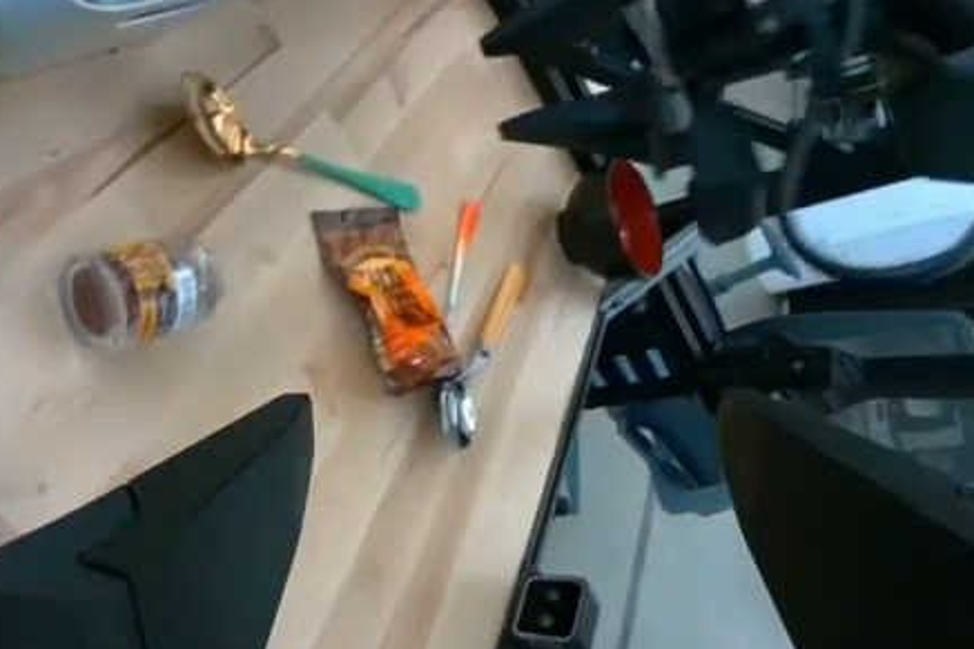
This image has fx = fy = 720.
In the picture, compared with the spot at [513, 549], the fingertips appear higher.
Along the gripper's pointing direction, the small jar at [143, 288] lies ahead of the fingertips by 165 mm.
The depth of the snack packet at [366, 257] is 445 mm.
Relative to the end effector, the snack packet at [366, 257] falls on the left.
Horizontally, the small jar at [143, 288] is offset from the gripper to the left.
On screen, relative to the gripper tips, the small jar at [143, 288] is higher.
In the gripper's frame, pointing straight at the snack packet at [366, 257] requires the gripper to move down.
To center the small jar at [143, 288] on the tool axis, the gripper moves 131 mm to the left and 37 mm down.
